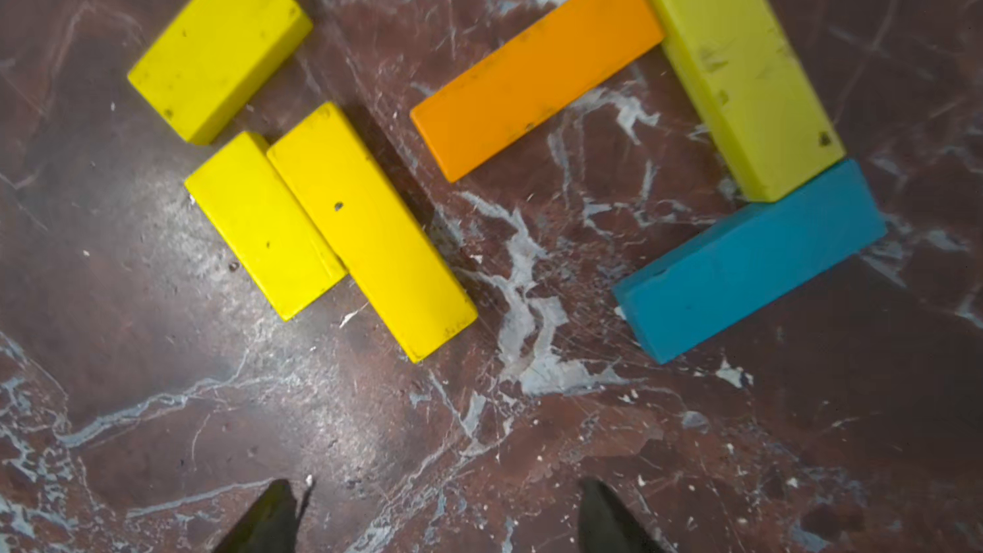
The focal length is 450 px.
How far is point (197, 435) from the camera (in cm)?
18.7
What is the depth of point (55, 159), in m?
0.18
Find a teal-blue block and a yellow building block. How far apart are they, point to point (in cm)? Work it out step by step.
Teal-blue block: at (775, 244), depth ≈ 15.9 cm
Yellow building block: at (340, 186), depth ≈ 16.0 cm
Offset in the image plane ≈ 15.7 cm
Depth offset = 16.0 − 15.9 = 0.1 cm
Distance = √(offset in the image plane² + depth offset²) = √(15.7² + 0.1²) = 15.7 cm
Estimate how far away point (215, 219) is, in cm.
16.2
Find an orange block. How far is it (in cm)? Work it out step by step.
Pixel: (577, 46)
Edge pixels: (514, 38), (561, 107)
Size in pixels = √((561 − 514)² + (107 − 38)²) = 83 px
Physical size ≈ 2.7 cm
Distance = focal length × physical size ÷ size in pixels = 450 × 2.7 ÷ 83 = 14.6 cm
